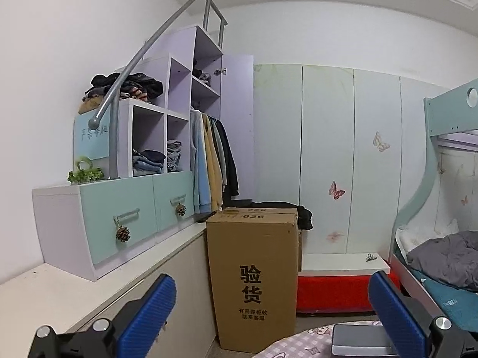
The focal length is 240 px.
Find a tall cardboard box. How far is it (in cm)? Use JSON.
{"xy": [251, 244], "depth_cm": 110.8}
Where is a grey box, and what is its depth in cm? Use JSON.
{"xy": [376, 357], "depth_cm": 33.3}
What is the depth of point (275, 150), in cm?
171.9
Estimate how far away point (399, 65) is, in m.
1.487
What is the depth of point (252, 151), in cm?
166.2
